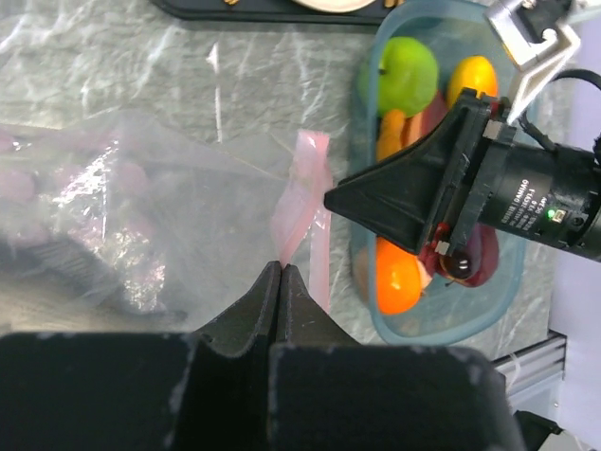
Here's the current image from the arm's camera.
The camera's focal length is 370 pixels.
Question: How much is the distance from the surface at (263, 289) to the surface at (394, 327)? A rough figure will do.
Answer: 41 centimeters.

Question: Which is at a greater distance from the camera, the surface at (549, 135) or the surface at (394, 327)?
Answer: The surface at (549, 135).

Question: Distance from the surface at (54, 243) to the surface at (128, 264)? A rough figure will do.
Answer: 6 centimeters.

